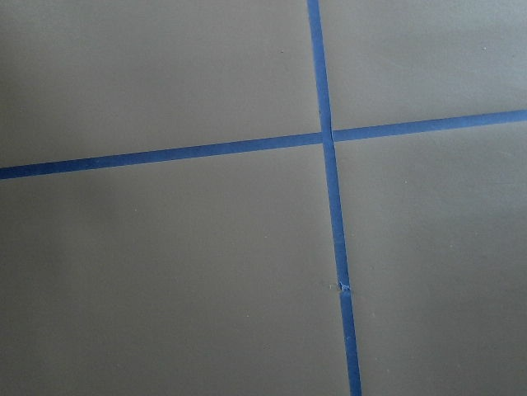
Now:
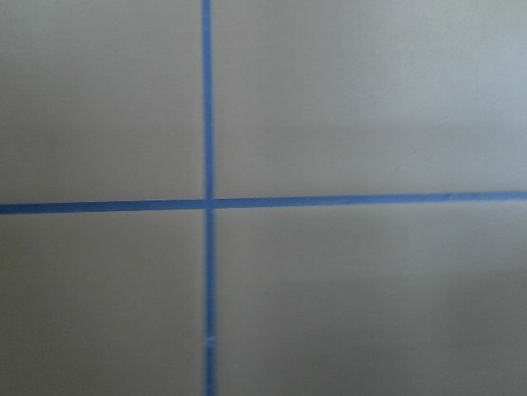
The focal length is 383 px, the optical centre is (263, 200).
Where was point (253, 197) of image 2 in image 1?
[378, 124]
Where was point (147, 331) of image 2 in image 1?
[275, 283]
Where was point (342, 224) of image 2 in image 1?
[487, 147]
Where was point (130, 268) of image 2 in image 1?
[248, 216]
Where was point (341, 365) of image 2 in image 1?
[496, 309]
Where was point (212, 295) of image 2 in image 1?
[341, 240]
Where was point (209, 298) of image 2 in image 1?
[338, 243]
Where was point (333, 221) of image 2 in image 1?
[477, 143]
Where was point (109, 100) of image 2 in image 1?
[202, 28]
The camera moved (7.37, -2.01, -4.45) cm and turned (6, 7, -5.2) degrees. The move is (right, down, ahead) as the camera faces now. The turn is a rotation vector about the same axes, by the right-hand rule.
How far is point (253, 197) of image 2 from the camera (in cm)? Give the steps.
Same point in image 1: (378, 124)
Lens distortion: small
Corrected for the turn = (378, 124) rotated by (-6, -7, 5.2) degrees = (332, 175)
Parallax in x = 332 - 253 = 79 px
Pixels from centre = 332 - 263 = 69 px
Depth = (focal length * move right - pixels from centre * move ahead) / parallax = (383 * 7.37 - 69 * (-4.45)) / 79 = (2822.71 - (-307.05)) / 79 = 3129.76 / 79 = 39.6 cm
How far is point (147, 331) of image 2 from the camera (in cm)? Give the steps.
Same point in image 1: (275, 283)
Lens distortion: small
Corrected for the turn = (275, 283) rotated by (-6, -7, 5.2) degrees = (218, 325)
Parallax in x = 218 - 147 = 71 px
Pixels from centre = 218 - 263 = -45 px
Depth = (focal length * move right - pixels from centre * move ahead) / parallax = (383 * 7.37 - (-45) * (-4.45)) / 71 = (2822.71 - 200.25) / 71 = 2622.46 / 71 = 36.9 cm
